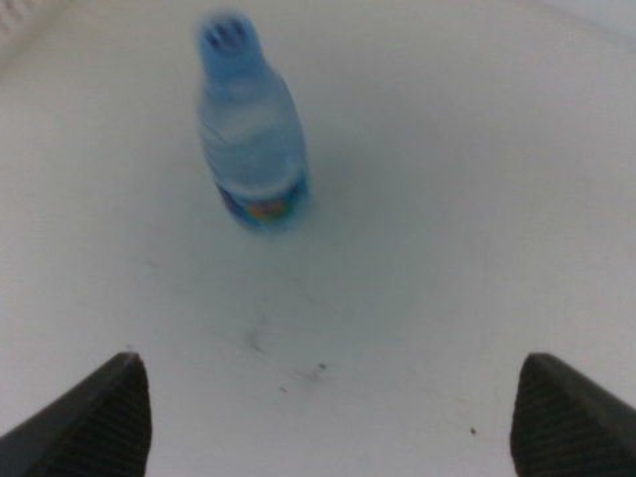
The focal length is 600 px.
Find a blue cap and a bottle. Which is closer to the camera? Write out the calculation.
Blue cap: pixel (227, 39), depth ≈ 29.6 cm
Bottle: pixel (251, 130), depth ≈ 33.0 cm
Comparison: 29.6 < 33.0
Closer to the camera: blue cap
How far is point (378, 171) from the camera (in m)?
0.463
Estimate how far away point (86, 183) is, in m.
0.469
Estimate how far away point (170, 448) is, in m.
0.381
